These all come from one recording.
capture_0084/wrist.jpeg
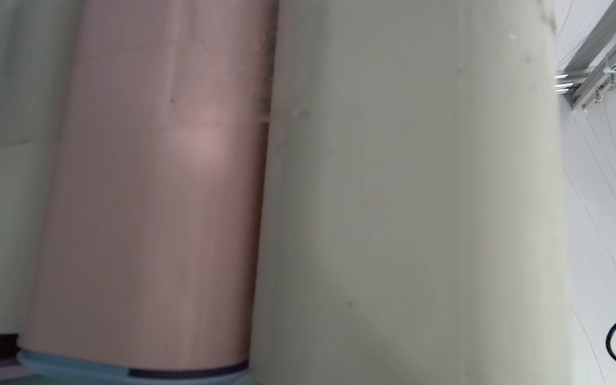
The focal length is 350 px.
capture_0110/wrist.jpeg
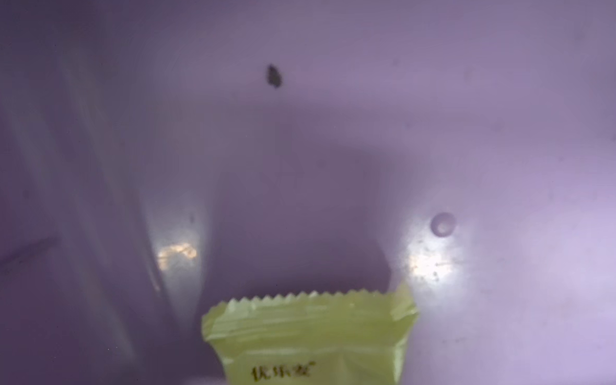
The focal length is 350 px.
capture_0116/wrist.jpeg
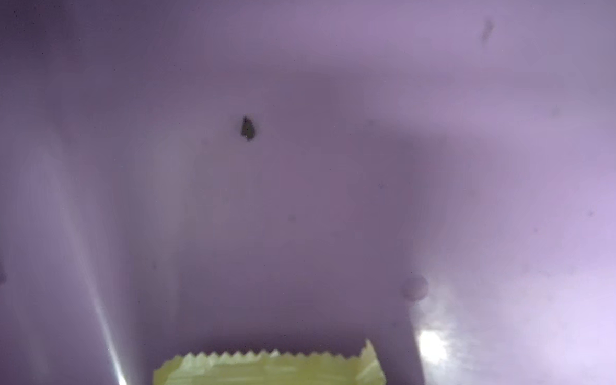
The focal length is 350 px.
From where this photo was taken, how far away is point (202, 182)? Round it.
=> 8 centimeters
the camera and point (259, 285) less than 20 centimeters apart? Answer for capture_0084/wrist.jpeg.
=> Yes
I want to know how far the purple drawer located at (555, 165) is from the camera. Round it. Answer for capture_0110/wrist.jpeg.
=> 9 centimeters
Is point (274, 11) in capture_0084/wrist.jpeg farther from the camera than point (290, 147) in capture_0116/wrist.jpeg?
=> Yes
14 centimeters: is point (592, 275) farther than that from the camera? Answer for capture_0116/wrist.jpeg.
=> No
